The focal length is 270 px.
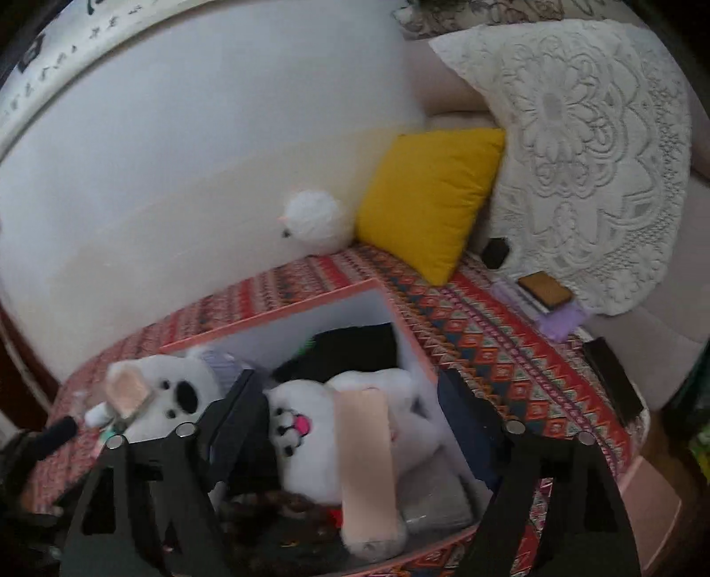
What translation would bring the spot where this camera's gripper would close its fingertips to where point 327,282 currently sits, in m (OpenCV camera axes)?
(-0.056, -0.081, 0.511)

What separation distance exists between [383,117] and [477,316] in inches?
24.72

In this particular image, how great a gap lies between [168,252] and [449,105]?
884 millimetres

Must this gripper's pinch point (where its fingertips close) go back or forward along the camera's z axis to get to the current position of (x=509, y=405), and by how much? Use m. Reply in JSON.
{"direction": "forward", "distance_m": 0.171}

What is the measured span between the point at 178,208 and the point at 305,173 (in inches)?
14.31

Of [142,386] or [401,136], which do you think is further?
[401,136]

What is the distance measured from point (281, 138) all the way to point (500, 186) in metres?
0.55

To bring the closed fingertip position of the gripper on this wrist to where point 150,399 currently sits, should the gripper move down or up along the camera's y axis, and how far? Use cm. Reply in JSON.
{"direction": "down", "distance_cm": 6.8}

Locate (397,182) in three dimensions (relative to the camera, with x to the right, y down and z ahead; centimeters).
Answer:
(11.9, -30.1, 64.0)

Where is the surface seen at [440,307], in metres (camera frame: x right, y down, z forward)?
(0.166, 0.011, 0.489)

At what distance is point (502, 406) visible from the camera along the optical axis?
30.2 cm

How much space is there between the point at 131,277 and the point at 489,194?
986 mm

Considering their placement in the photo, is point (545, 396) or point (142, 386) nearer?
point (142, 386)

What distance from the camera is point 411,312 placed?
1.630 ft

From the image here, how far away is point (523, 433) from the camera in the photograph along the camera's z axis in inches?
2.64

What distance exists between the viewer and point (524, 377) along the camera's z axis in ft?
1.07

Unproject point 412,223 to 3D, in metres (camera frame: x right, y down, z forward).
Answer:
(0.140, -0.177, 0.599)

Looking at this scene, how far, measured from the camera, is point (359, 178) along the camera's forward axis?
0.75 metres

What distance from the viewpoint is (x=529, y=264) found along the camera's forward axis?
49.2 centimetres

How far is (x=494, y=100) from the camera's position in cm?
39.8

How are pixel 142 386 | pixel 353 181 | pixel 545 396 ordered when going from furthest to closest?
pixel 353 181 > pixel 545 396 > pixel 142 386

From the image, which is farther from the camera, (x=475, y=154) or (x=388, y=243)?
(x=388, y=243)

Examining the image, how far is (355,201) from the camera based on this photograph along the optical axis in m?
0.79

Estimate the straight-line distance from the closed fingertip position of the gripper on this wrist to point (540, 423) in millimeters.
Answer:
301

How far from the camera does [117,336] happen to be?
674 mm

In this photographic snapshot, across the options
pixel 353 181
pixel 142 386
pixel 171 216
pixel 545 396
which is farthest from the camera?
pixel 353 181

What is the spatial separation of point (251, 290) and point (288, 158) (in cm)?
36.9
